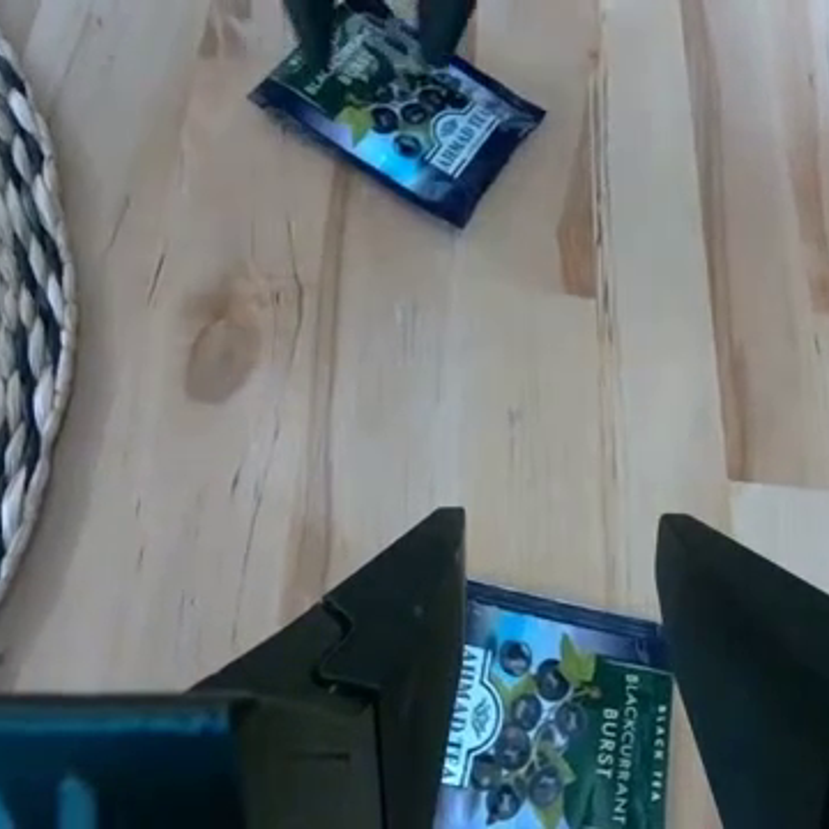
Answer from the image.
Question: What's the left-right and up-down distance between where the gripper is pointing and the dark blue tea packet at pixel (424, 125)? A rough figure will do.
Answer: Jog 4 cm left and 6 cm up.

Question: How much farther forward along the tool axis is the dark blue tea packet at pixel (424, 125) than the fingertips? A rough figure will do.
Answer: Roughly 16 cm.

